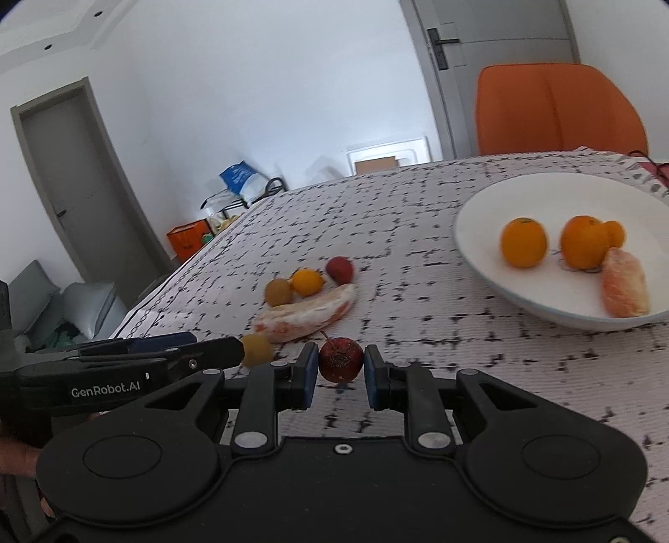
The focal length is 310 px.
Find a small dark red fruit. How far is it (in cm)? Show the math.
Position in the image: (340, 268)
Endpoints: (331, 259), (351, 281)
Size in pixels = √((351 − 331)² + (281 − 259)²) = 30 px
Actual size ≈ 2.5 cm
Depth = focal length × actual size / size in pixels = 310 × 2.5 / 30 = 25.8 cm
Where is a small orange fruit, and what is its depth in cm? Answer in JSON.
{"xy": [523, 242], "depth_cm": 19.1}
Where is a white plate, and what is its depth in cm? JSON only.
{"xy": [565, 296], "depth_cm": 16.9}
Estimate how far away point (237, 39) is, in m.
1.403
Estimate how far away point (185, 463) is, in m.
0.044
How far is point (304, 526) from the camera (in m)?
0.035
